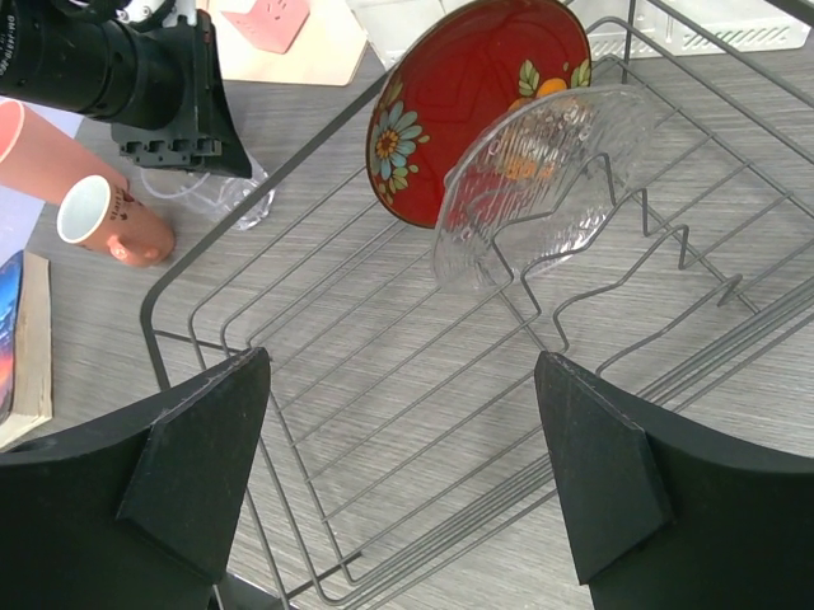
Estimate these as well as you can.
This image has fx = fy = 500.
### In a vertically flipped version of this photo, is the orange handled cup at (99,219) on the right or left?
left

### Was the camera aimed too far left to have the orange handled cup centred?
no

